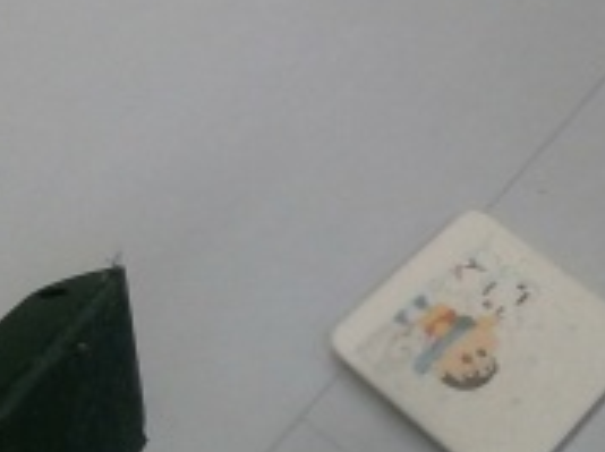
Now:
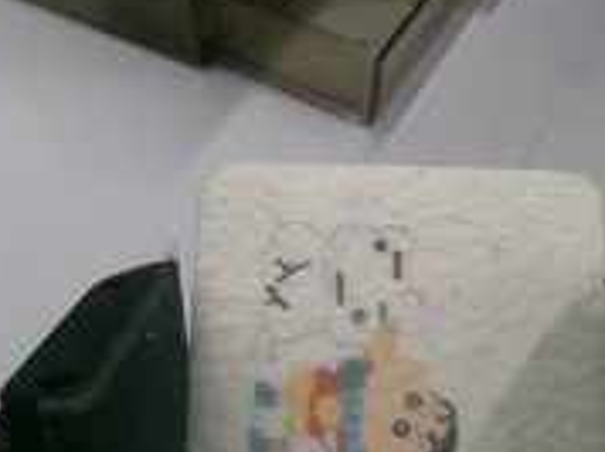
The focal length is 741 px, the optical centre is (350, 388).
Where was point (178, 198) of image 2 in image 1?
out of view
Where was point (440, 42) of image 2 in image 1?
out of view
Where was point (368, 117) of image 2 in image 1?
out of view
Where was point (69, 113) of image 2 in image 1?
out of view
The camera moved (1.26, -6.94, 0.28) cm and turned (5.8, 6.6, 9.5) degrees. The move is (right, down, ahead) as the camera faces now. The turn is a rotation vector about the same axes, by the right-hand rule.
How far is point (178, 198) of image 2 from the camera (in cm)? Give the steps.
Match in image 1: out of view, so can't triangulate
Depth ≈ 26.6 cm
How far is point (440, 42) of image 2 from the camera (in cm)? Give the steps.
Match in image 1: out of view, so can't triangulate
Depth ≈ 31.8 cm
